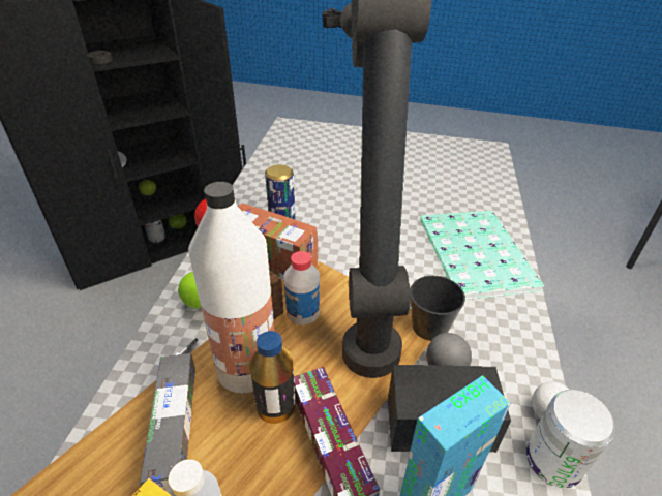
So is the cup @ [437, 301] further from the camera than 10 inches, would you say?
yes
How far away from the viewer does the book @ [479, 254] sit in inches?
It's 35.6 inches away.
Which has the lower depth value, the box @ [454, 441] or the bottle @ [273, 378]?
It looks like the box is nearer.
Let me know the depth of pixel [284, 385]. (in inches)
Looks like 23.8 inches.
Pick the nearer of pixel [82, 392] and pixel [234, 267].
Pixel [234, 267] is closer to the camera.
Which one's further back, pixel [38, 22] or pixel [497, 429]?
I'd go with pixel [38, 22].
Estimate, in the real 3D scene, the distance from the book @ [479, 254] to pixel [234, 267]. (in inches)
Just about 21.2 inches.
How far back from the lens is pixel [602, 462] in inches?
Depth: 52.9 inches.
